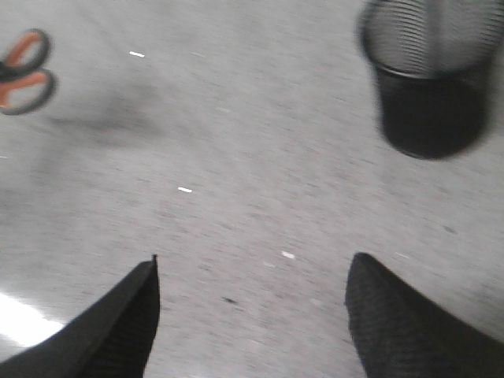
How far across, left or right, is the scissors from the jaws?
21.0 cm left
As seen by the hand camera, should the hand move up or down to line up on the scissors?
Up
Along the approach direction, how far must the gripper still advance to reach the scissors?
27.0 cm
